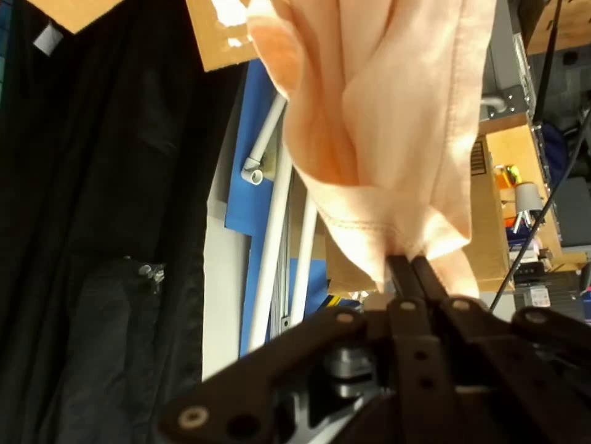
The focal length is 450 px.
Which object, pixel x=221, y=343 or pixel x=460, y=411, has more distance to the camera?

pixel x=221, y=343

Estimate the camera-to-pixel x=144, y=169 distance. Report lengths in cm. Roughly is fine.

72 centimetres

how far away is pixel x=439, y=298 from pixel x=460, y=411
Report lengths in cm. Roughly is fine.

6 centimetres

